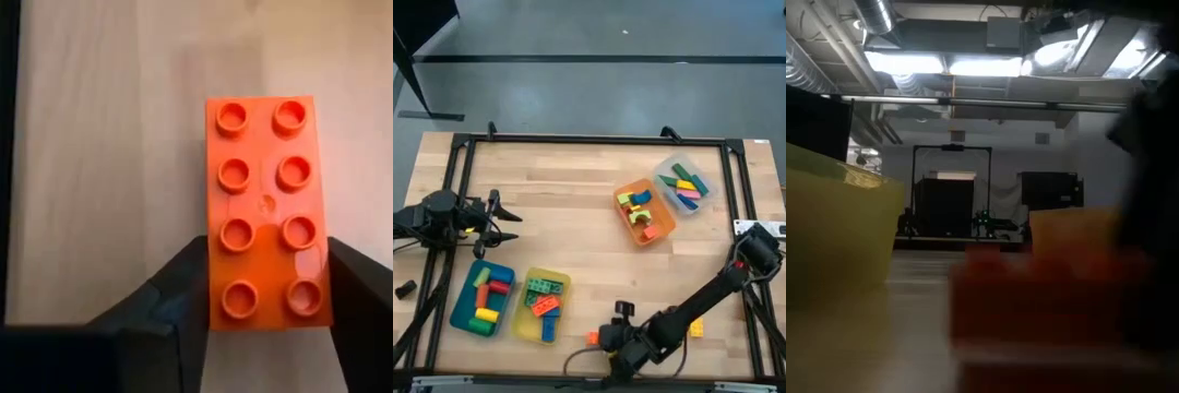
the spot at pixel (75,85) vs the orange eight-stud brick at (268,213) nearer = orange eight-stud brick at (268,213)
the spot at pixel (357,274) vs the spot at pixel (191,185) nearer = spot at pixel (357,274)
the spot at pixel (177,280) vs the spot at pixel (117,264) nearer = spot at pixel (177,280)
the spot at pixel (268,366) vs the spot at pixel (172,69) nearer = spot at pixel (268,366)
range the orange eight-stud brick at (268,213) to the spot at pixel (191,185) (cm) = 4.1
